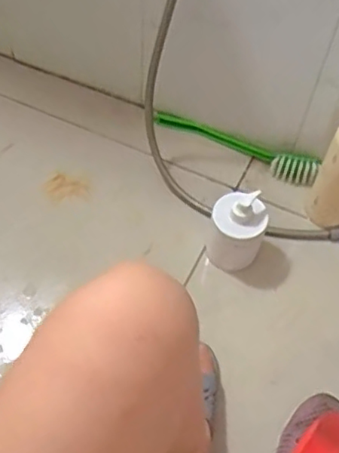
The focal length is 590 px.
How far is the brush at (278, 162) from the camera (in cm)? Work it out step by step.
Edges: (155, 122), (317, 171)
Physical span parallel to the image plane ≈ 31.1 cm
Span in pixels = √((317 − 155)² + (171 − 122)²) = 169 px
Depth = focal length × physical span / span in pixels = 590 × 31.1 / 169 = 108.6 cm
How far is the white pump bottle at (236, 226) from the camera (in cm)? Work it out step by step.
Edges: (236, 191), (236, 271)
Physical span parallel to the image plane ≈ 12.4 cm
Span in pixels = 271 − 191 = 80 px
Depth = focal length × physical span / span in pixels = 590 × 12.4 / 80 = 91.5 cm
